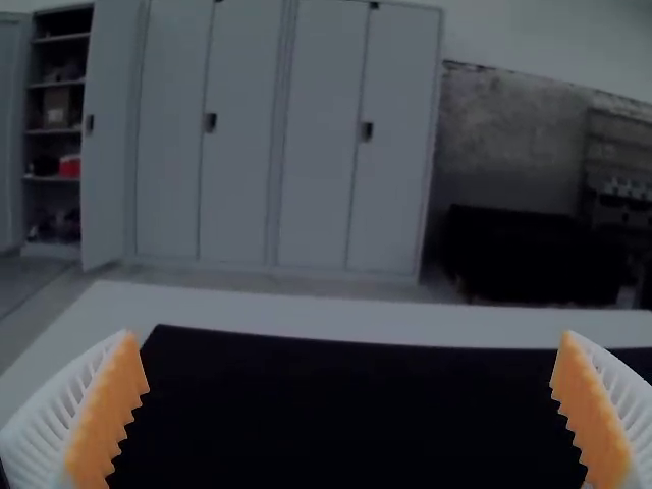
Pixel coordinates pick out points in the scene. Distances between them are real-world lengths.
[INFO] the point at (297, 150) / the point at (532, 201) distance: 1.9m
[INFO] the point at (330, 195) camera range: 3.6m
[INFO] the point at (616, 320) or the point at (287, 174) in front: the point at (616, 320)
